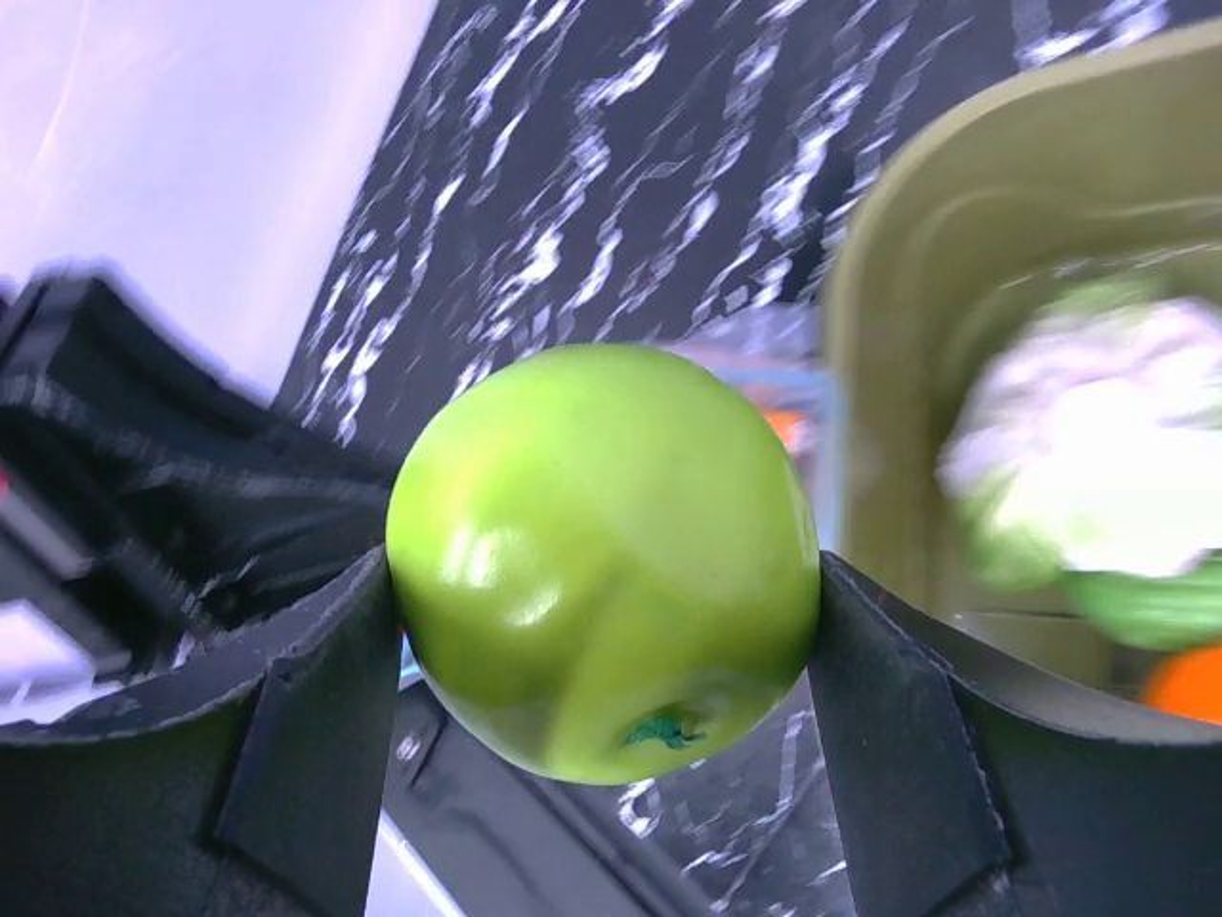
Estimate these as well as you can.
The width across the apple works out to 70 millimeters.
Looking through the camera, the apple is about 109 millimeters away.
